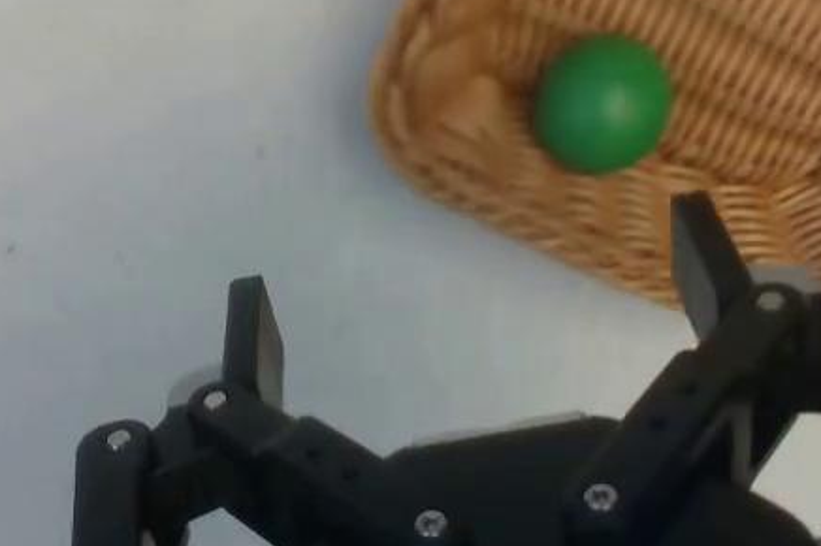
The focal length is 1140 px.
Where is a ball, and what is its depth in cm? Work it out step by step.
Location: (601, 104)
Opposite edges: (603, 34), (603, 174)
Apparent size = 174 − 34 = 140 px
Actual size ≈ 4.3 cm
Distance from the camera = focal length × actual size ÷ apparent size = 1140 × 4.3 ÷ 140 = 35.0 cm
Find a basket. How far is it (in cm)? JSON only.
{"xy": [466, 166], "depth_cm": 36.6}
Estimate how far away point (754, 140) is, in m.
0.399
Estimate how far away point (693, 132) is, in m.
0.398
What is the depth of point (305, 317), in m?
0.472
